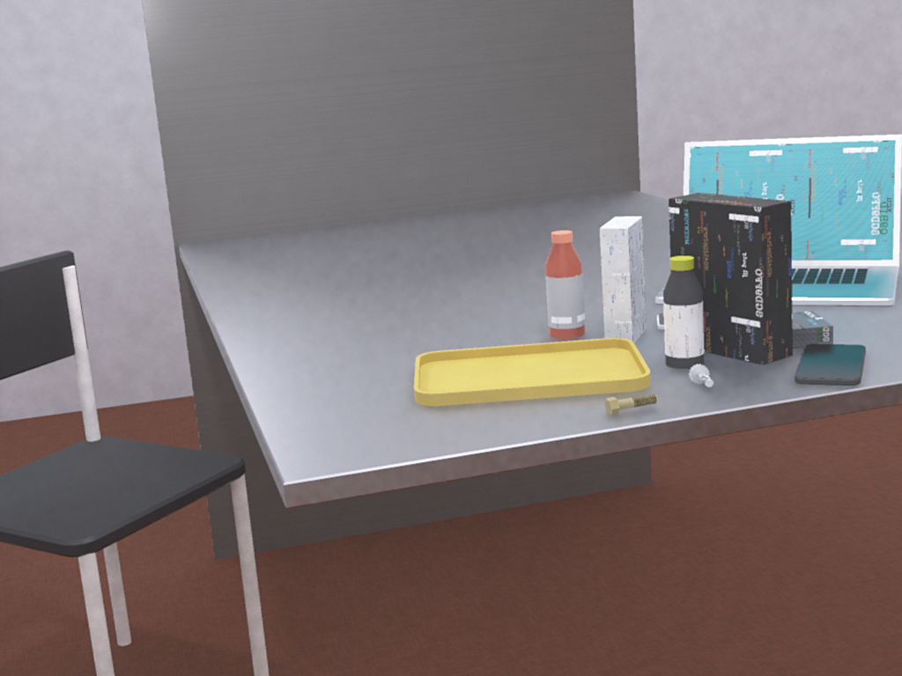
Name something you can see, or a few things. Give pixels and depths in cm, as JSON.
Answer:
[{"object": "tray", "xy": [529, 371], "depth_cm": 169.3}]

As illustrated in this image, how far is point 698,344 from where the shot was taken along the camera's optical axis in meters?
1.659

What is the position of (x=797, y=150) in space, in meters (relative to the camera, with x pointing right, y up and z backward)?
(0.587, 0.319, -2.172)

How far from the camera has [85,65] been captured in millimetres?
4216

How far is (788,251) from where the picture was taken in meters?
1.645

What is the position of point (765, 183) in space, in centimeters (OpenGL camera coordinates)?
(53.7, 26.4, -218.7)

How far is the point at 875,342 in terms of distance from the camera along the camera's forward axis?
1.715m

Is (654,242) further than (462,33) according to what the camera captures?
No

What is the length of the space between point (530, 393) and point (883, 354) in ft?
1.543

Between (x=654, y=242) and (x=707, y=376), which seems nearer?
(x=707, y=376)

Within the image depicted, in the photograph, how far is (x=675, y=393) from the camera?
1.566 m

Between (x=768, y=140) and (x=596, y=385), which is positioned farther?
(x=768, y=140)

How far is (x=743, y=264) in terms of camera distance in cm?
164.3

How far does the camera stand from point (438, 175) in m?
3.066

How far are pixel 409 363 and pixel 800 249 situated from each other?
2.514 ft

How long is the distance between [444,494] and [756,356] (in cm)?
169.1

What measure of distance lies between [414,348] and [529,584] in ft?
3.786

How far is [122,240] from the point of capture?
4371mm
